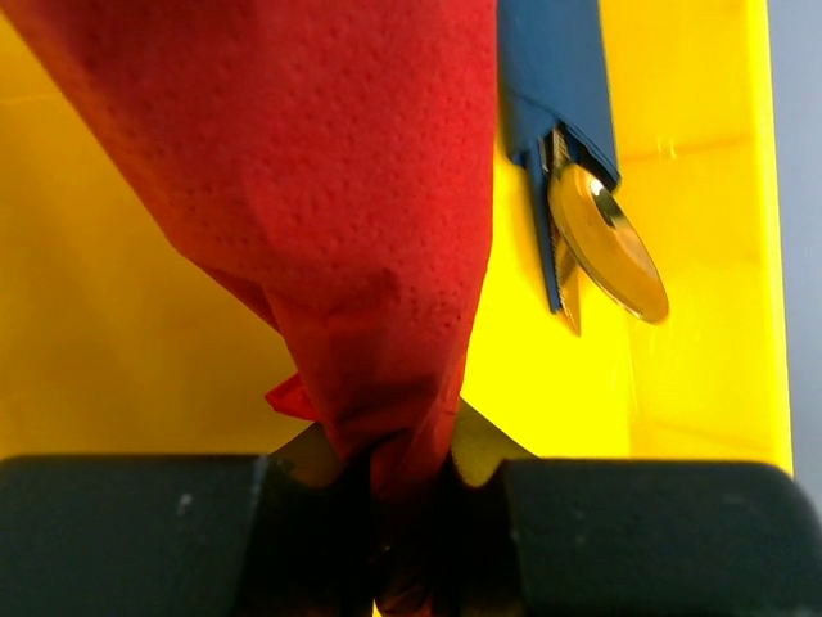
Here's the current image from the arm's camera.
Q: Report the longest visible dimension of the shiny gold spoon bowl @ x=604, y=241.
A: around 0.062 metres
Q: Need depth of the shiny gold spoon bowl @ x=604, y=241 from the camera.
A: The depth is 0.173 metres.
